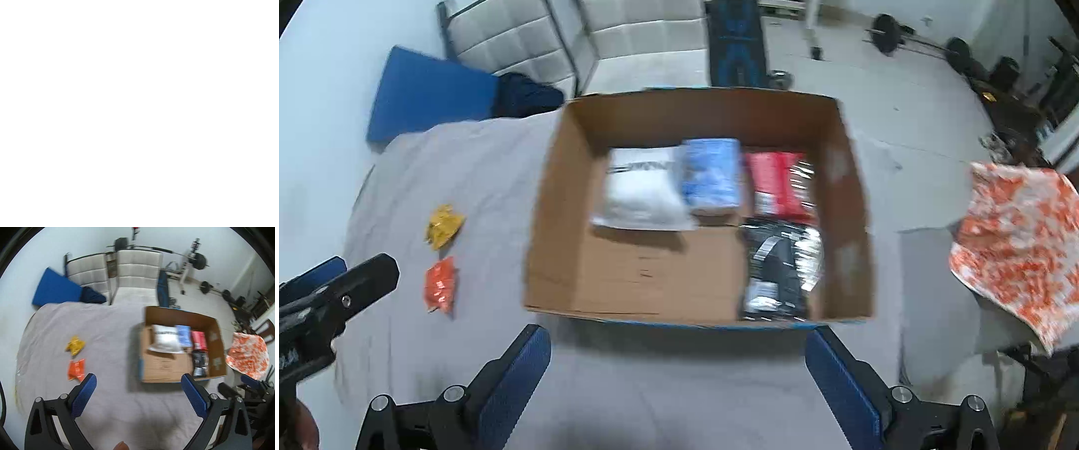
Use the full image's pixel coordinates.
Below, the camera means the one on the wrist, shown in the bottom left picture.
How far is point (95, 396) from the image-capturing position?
333 millimetres

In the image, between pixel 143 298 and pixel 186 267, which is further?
pixel 186 267

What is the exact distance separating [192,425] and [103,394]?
0.396 metres

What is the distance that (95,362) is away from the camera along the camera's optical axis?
0.385 metres

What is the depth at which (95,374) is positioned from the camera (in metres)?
0.366

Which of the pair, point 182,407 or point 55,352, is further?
point 55,352

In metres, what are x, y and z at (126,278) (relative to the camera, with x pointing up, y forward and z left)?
(0.639, 0.893, 0.113)

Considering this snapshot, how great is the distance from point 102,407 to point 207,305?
2206mm

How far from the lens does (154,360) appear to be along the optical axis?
40.2cm

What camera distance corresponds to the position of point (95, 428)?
0.279 meters

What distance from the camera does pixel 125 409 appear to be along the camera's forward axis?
32.5cm

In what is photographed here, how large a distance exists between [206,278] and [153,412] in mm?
2611

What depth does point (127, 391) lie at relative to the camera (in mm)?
353

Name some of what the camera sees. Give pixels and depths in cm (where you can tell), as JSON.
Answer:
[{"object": "orange-patterned cloth", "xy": [247, 354]}, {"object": "blue mat", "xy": [56, 288], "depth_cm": 53.5}, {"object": "black packet", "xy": [200, 363], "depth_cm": 38.4}, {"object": "cardboard box", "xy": [218, 347], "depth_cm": 35.1}, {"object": "yellow packet", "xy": [75, 345], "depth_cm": 37.3}, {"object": "white packet", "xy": [164, 338], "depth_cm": 37.4}]

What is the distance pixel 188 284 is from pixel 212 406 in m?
2.419

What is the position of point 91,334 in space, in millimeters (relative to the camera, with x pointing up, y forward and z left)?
(39, 427, 205)

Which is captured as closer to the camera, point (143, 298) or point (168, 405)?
point (168, 405)

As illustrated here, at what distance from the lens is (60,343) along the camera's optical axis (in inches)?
15.45
